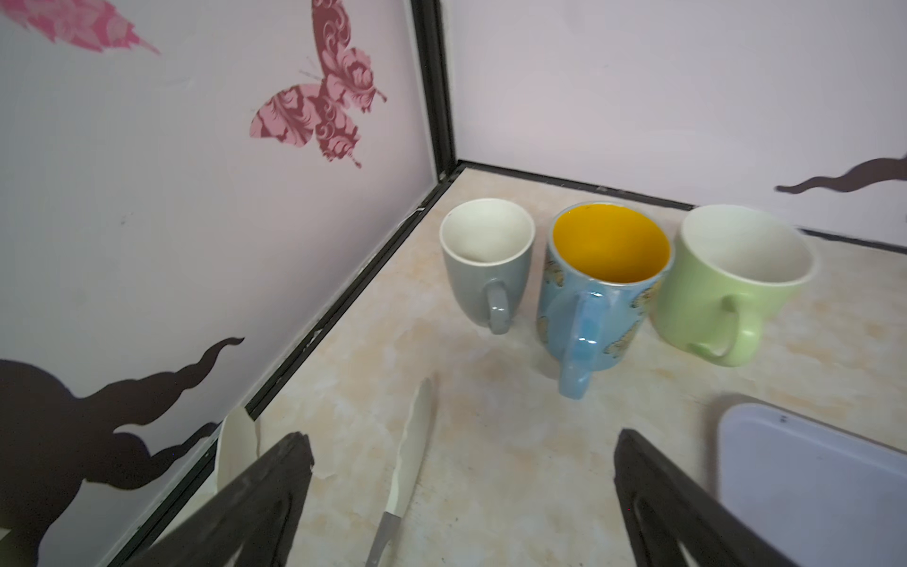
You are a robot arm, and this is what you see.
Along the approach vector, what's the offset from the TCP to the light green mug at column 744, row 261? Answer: 16.8 cm.
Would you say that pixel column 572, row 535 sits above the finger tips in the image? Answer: No.
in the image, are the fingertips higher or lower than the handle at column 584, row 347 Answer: Lower.
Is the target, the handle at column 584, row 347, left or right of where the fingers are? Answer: Right.
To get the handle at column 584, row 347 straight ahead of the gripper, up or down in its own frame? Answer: Down.
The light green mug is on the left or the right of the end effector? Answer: Right.
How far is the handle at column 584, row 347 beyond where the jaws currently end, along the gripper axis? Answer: 9.1 cm.
